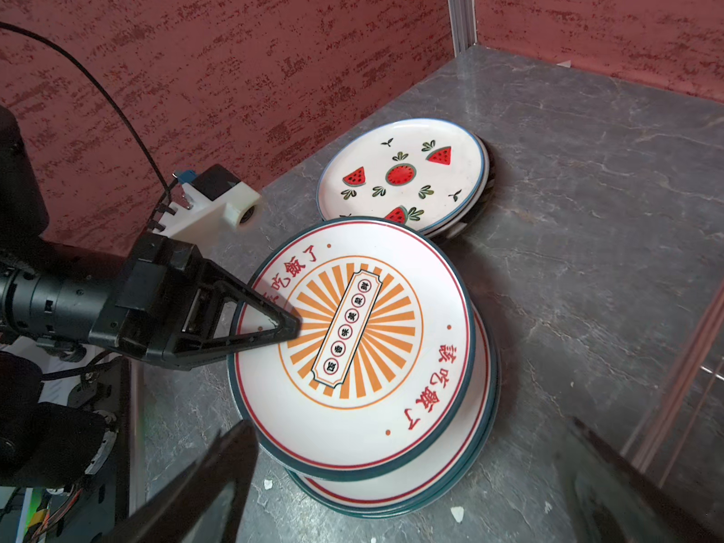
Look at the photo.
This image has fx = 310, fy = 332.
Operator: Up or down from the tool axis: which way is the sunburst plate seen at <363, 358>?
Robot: Down.
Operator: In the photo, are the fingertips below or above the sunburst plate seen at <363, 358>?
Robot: Below.
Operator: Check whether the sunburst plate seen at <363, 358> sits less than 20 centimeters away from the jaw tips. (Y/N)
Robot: Y.
